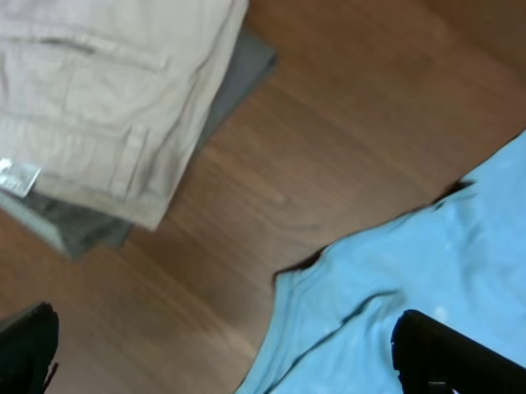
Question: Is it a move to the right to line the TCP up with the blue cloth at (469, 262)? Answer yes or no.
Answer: yes

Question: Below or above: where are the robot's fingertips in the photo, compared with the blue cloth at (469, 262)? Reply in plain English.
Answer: The robot's fingertips appear below the blue cloth at (469, 262) in the photo.

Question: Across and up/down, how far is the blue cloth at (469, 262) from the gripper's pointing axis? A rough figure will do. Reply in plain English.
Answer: In the end effector's frame, pointing the fingers straight at the blue cloth at (469, 262) calls for a shift of 0.22m right and 0.12m down.

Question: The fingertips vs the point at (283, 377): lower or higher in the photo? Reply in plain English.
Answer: In the photo, the fingertips appear higher than the point at (283, 377).

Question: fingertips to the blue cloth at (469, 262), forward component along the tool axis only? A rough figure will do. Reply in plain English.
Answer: Depth-wise, along the approach, the blue cloth at (469, 262) lies in front of the fingers by 0.19m.

